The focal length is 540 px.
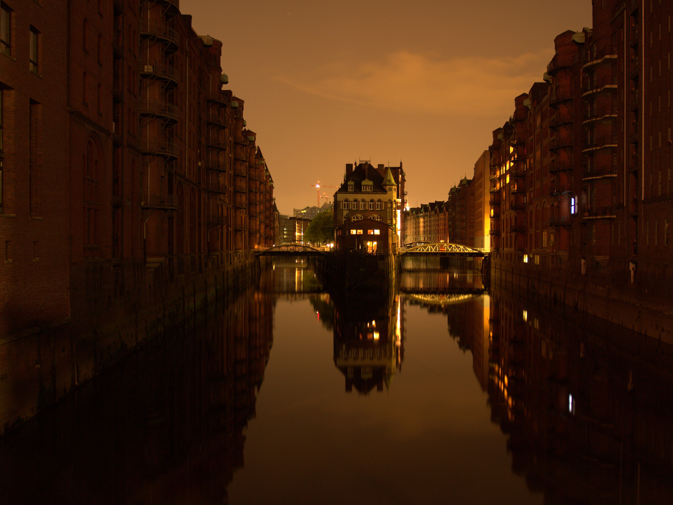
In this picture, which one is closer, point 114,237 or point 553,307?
point 114,237

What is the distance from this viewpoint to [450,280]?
2999 inches

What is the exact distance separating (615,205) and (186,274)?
28.6 metres

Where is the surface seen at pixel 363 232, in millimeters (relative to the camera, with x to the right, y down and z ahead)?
(3435, -2534, 66935)

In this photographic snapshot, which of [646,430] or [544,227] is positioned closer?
[646,430]

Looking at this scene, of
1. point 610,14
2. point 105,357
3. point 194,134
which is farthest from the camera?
point 194,134

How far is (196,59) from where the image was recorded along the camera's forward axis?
4336 cm

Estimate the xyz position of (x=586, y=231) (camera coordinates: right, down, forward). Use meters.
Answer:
(18.25, -1.51, 38.62)

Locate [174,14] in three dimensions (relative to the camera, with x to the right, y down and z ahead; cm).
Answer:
(-997, -1463, 3320)

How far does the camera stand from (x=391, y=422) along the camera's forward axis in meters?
16.8

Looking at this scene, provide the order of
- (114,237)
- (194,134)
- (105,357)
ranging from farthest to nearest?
(194,134) → (114,237) → (105,357)

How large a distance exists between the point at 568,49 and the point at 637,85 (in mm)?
13132

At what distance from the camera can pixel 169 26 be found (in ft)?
113

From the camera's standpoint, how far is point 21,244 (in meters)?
14.3

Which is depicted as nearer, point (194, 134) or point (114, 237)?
point (114, 237)

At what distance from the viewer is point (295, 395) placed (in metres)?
20.1

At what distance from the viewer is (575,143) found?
134ft

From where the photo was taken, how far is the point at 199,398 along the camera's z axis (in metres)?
18.7

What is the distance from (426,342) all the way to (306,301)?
22586 mm

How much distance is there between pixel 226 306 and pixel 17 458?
1225 inches

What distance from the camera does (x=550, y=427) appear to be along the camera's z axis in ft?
51.3

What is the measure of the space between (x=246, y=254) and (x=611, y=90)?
49.8 metres

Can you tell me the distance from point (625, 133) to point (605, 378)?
731 inches
